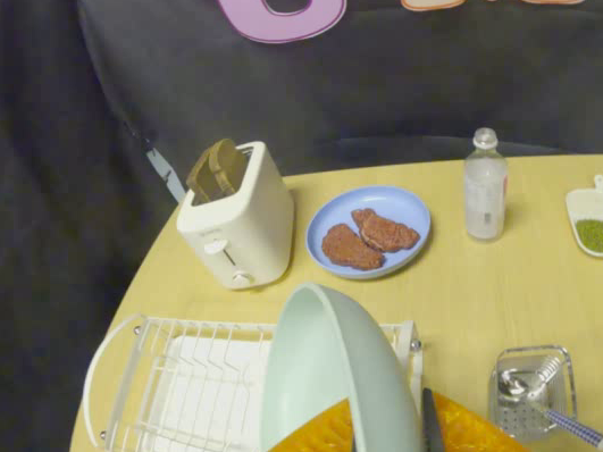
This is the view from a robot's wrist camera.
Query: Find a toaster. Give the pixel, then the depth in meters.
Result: (237, 216), 0.51 meters
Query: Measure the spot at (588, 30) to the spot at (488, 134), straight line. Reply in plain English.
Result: 0.41 meters
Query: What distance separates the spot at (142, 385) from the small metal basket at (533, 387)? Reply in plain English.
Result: Best guess: 0.56 meters.
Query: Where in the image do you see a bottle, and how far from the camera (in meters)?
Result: (485, 189), 0.44 meters
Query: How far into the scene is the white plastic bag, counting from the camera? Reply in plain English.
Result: No white plastic bag in view, so I can't say.
